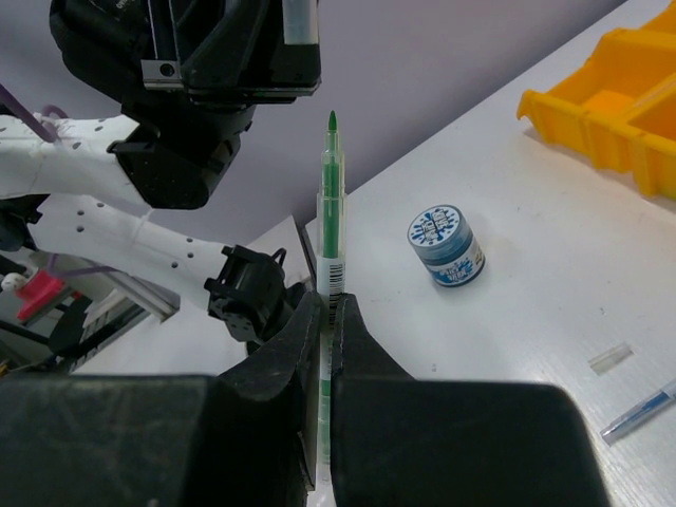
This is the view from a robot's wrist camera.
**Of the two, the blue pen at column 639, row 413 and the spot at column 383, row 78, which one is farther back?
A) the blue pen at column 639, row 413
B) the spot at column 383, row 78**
B) the spot at column 383, row 78

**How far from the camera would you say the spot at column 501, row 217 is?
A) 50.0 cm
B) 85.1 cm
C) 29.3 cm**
A) 50.0 cm

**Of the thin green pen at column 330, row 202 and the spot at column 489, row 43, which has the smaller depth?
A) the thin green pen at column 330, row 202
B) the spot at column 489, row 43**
A) the thin green pen at column 330, row 202

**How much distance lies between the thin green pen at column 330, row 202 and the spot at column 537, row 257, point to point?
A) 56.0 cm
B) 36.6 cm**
B) 36.6 cm

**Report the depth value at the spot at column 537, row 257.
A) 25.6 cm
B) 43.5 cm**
B) 43.5 cm

